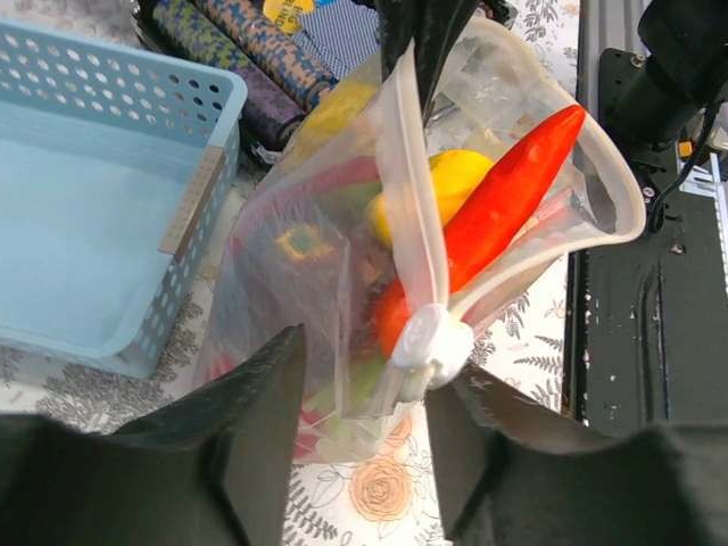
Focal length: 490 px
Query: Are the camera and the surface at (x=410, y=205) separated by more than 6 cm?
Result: yes
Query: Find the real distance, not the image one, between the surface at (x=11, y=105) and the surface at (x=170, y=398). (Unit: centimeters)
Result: Somewhere around 29.1 cm.
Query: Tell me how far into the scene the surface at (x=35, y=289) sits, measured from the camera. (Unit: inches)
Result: About 13.5 in.
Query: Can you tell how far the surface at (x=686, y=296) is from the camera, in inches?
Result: The camera is 15.3 in from the surface at (x=686, y=296).
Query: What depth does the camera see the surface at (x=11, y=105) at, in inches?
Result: I'd say 16.1 in.
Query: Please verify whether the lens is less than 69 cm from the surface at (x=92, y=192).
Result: yes
